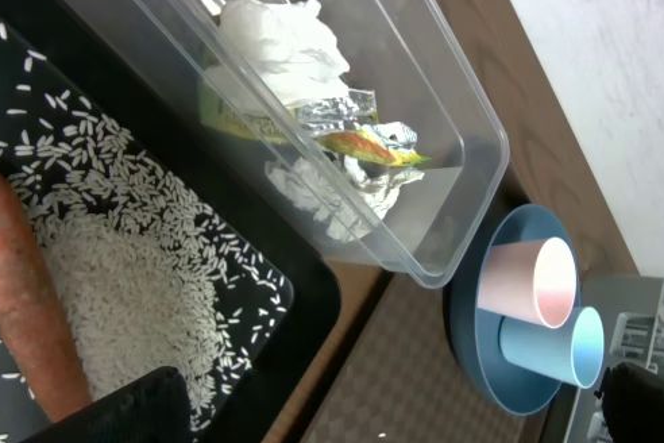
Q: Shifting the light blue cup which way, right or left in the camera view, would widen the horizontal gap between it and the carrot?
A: right
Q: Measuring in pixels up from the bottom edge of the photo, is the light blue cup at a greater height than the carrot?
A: no
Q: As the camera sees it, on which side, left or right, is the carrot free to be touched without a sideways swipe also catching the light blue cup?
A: left
